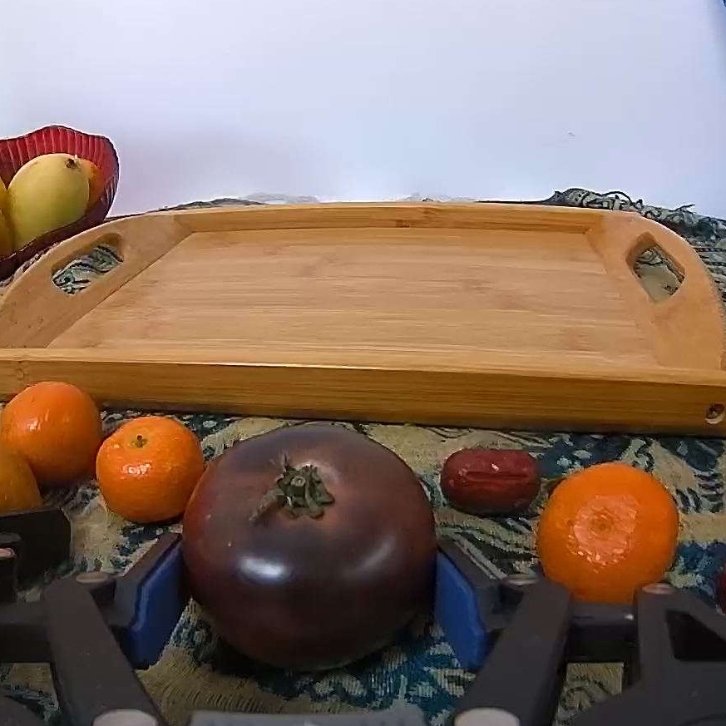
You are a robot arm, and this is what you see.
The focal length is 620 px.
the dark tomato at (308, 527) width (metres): 0.05
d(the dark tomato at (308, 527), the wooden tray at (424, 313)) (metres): 0.20
